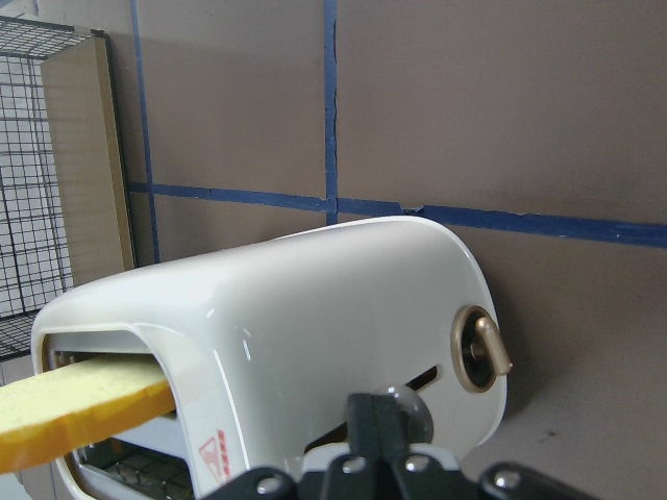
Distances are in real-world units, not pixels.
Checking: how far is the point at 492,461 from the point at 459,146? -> 0.180 meters.
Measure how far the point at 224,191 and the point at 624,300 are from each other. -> 0.298 meters.
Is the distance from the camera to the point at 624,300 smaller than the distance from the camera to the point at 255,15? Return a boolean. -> True
